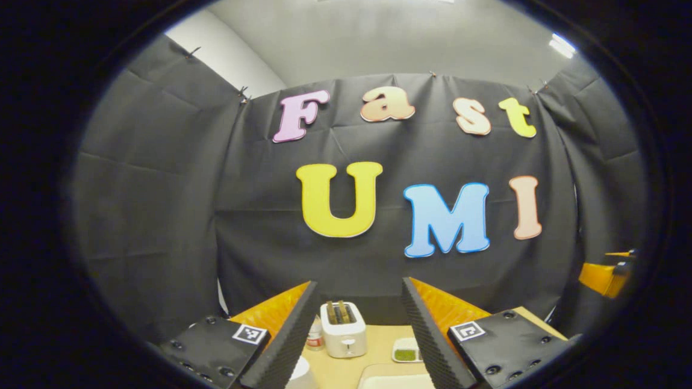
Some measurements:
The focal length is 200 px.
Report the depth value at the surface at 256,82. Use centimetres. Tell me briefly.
In camera coordinates, the surface at 256,82 has a depth of 130.0 cm.
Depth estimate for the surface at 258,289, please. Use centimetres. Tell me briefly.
Relative to the camera, the surface at 258,289 sits at a depth of 61.7 cm.
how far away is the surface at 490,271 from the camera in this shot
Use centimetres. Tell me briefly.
From the viewpoint of this photo, the surface at 490,271 is 47.5 cm away.
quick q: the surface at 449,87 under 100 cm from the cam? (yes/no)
Yes.
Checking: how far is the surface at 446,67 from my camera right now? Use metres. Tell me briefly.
The camera is separated from the surface at 446,67 by 1.252 m.
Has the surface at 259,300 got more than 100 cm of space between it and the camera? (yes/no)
No.
